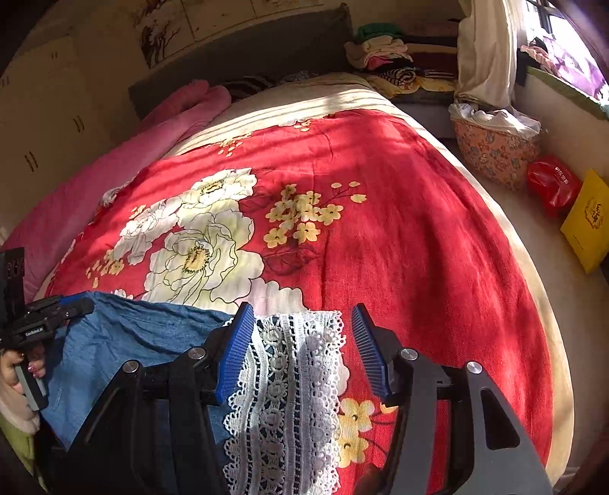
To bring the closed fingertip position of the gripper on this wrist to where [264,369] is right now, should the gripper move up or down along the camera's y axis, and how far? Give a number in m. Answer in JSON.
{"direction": "down", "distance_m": 0.040}

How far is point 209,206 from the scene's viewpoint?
0.32 meters

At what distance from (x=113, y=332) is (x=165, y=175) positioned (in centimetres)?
44.4

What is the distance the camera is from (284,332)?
0.468 ft

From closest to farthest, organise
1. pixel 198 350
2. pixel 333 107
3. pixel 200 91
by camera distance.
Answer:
pixel 198 350, pixel 333 107, pixel 200 91

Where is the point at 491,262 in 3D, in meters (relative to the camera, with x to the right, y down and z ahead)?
(0.160, 0.010, 0.151)

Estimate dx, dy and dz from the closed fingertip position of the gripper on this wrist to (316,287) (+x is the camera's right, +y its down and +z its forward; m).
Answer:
(0.010, -0.007, 0.053)

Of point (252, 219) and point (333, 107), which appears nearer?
point (252, 219)

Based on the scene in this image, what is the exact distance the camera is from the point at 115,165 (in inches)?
23.17

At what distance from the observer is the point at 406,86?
1.01 m

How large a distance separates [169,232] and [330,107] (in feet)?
1.92

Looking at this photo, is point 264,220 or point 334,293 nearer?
point 334,293

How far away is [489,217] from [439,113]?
1305 mm

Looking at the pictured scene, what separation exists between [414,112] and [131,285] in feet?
4.85

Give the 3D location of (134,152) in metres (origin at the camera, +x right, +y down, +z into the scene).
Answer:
(-0.618, -0.362, 0.642)

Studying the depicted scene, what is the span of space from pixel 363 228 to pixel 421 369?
0.515 ft

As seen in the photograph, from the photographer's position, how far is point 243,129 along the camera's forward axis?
2.056ft

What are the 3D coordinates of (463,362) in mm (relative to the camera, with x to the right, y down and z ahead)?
(107, 74, 115)

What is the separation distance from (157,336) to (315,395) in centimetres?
14.8

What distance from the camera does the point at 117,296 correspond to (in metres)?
0.21

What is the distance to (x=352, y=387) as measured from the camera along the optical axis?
0.426ft

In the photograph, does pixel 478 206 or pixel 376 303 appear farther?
pixel 478 206

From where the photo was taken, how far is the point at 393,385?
6.5cm

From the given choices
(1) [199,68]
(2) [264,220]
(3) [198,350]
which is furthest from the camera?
(1) [199,68]

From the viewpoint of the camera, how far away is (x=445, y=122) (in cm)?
104.8

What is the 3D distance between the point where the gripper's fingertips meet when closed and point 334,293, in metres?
0.05

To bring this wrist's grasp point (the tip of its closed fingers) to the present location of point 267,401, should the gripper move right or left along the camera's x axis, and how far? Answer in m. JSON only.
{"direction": "left", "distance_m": 0.023}
